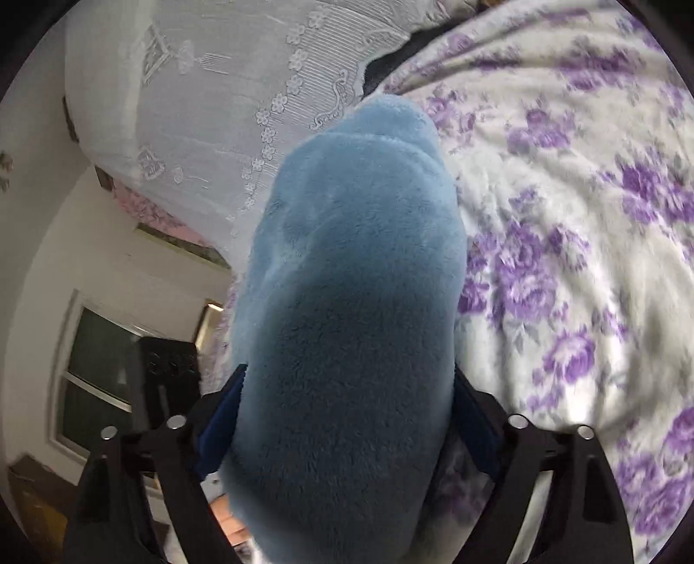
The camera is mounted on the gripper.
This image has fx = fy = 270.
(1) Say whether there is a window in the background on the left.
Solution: Yes, there is a window on the left.
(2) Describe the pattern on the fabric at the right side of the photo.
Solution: purple flowers on white
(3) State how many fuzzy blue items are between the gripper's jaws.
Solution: one
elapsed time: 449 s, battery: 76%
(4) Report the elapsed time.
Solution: 449 s
(5) Find the depth of the point at (521, 428). Use inches. Leave out the unit.
Solution: 2.4
